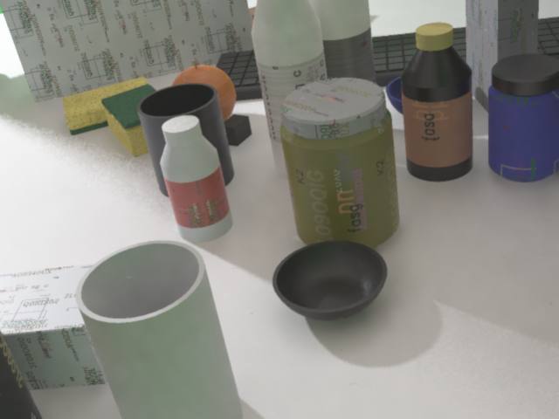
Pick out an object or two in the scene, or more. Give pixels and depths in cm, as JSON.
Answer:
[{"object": "bowl", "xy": [330, 279], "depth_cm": 54.2}, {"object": "mug", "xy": [162, 344], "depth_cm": 37.2}]

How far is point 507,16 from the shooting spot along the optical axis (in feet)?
2.16

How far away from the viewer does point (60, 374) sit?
0.49 meters

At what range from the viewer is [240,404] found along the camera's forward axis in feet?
1.47

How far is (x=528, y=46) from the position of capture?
67.5 cm

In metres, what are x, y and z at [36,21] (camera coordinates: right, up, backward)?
(-0.301, 0.233, -0.903)

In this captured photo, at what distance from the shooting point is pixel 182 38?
947 millimetres

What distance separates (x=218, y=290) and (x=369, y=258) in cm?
11.9

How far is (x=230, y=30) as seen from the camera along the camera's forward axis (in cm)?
95.2

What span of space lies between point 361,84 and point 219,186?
0.14 meters

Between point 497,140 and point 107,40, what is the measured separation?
1.764ft

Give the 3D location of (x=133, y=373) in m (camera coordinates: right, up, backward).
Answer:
(-0.077, -0.086, -0.381)

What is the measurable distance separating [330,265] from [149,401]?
7.82 inches

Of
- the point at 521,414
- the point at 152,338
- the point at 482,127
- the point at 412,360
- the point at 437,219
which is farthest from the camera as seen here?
the point at 482,127

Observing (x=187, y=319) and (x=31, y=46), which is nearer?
(x=187, y=319)

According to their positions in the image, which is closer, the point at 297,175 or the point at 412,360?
the point at 412,360

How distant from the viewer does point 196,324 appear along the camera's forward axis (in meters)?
0.38

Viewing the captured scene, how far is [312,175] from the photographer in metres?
0.53
